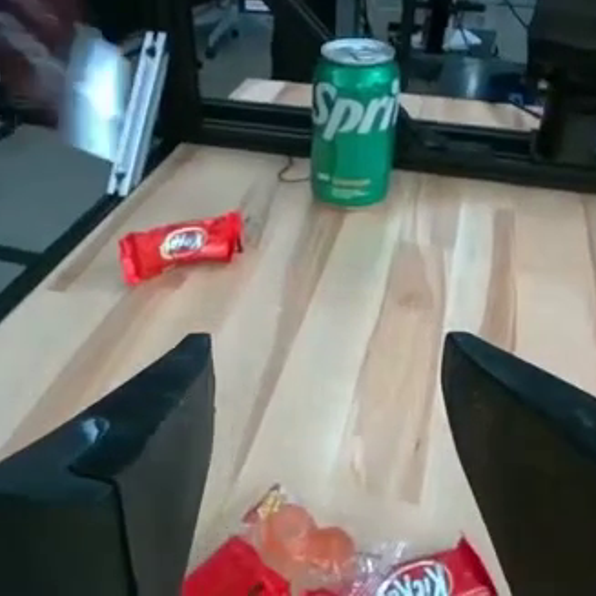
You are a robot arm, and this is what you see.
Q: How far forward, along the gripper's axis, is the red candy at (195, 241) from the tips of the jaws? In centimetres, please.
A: That'd be 30.5 centimetres.
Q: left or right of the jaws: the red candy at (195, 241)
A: Left for the red candy at (195, 241).
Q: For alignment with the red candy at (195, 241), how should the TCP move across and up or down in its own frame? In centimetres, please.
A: It's 7.7 centimetres left and 7.7 centimetres down.
